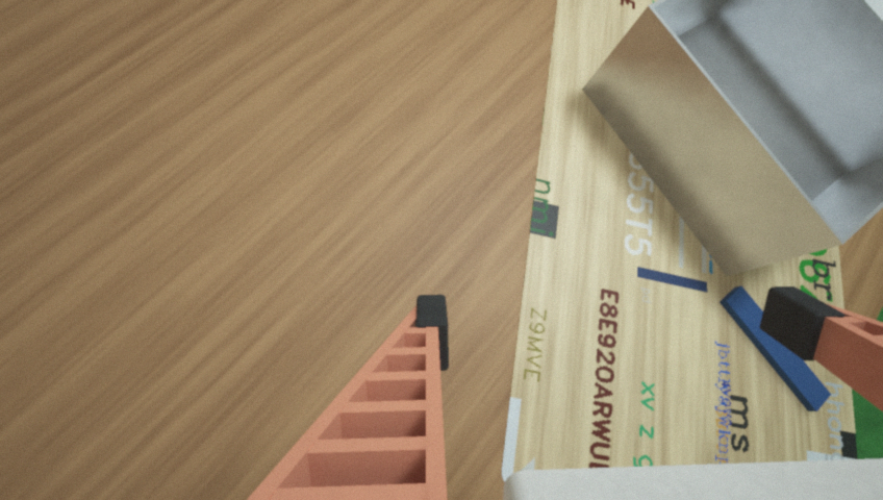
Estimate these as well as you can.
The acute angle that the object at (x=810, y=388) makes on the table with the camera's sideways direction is 53 deg.
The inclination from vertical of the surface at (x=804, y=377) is 90 deg.
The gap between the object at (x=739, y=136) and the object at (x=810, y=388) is 0.9 centimetres.
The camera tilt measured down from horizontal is 71 deg.
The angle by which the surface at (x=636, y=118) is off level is 90 deg.
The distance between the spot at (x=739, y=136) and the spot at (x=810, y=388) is 17.6 centimetres.
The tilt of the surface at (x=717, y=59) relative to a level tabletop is 0 deg.
